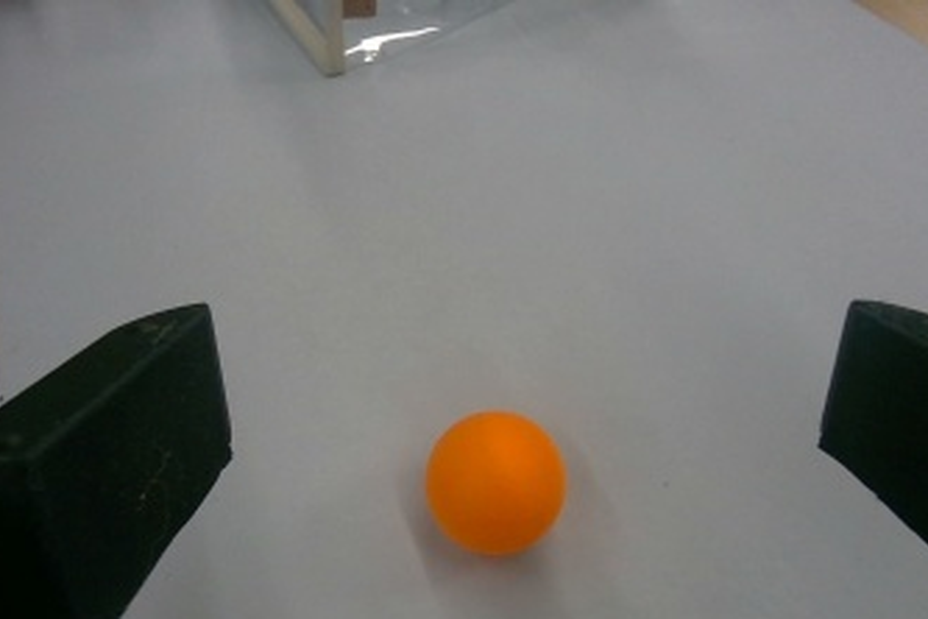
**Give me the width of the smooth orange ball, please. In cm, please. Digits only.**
3.8

